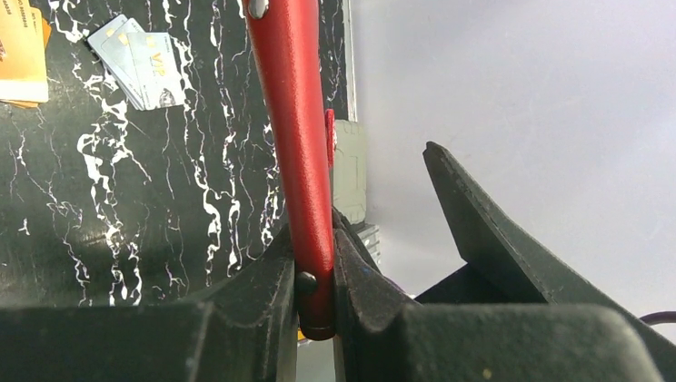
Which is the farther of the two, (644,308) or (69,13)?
(644,308)

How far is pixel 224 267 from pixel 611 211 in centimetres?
64.8

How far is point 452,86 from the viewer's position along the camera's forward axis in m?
0.792

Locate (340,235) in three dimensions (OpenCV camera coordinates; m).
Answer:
(0.001, 0.014, 0.127)

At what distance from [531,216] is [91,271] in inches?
28.39

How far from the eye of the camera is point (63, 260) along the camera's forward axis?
382mm

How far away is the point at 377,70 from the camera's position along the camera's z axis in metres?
0.874

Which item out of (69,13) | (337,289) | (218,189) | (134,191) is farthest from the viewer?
(218,189)

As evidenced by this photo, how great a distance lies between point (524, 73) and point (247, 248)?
0.578 meters

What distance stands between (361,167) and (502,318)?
0.757 metres

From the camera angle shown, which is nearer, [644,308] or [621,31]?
[621,31]

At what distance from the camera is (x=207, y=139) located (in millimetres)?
526

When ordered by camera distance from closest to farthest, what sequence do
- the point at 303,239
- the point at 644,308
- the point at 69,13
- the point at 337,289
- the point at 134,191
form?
the point at 337,289
the point at 303,239
the point at 69,13
the point at 134,191
the point at 644,308

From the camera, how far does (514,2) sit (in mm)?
711

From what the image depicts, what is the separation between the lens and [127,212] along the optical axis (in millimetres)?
436

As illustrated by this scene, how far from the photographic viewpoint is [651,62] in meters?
0.625

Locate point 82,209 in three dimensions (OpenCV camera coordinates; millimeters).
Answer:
(-266, 19, 394)

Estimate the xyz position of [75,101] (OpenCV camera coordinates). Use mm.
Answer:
(-267, -92, 384)

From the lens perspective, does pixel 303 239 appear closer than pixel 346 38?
Yes

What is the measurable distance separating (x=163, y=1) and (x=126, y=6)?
5.0cm

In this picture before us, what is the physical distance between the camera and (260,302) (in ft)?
0.248

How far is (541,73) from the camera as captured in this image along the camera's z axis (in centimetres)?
70.8

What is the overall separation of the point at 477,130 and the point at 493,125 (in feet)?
0.103
